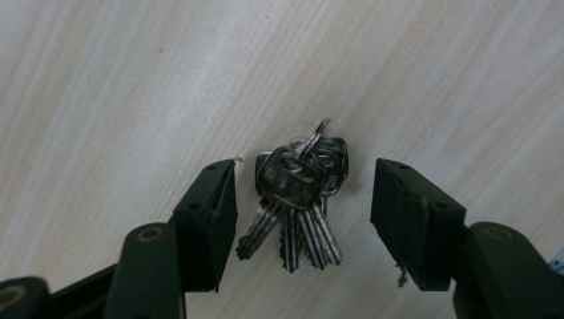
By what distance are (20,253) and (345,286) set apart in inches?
5.60

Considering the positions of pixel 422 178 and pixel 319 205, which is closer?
pixel 422 178

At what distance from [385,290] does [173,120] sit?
4.54 inches

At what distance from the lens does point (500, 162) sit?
0.115m

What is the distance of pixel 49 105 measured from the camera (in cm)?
11.3

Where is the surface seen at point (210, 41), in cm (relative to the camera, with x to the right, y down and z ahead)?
(-2.7, -4.4, 10.8)

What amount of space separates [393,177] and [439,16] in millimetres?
67

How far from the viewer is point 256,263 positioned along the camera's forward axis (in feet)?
0.409

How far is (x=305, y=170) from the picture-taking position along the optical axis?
10.8cm

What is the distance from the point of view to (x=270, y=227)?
0.380 feet

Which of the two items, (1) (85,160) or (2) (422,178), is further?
(1) (85,160)

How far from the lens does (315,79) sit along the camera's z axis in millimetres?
110

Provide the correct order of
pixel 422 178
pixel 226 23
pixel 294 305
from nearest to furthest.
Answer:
pixel 422 178 → pixel 226 23 → pixel 294 305

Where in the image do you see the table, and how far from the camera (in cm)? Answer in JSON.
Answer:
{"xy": [132, 80], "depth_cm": 11.1}

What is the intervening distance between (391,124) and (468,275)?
0.212 ft

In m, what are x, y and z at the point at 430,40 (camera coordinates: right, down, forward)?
(0.055, -0.045, 0.107)

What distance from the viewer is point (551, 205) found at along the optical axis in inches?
4.66

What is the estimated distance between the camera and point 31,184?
0.119m
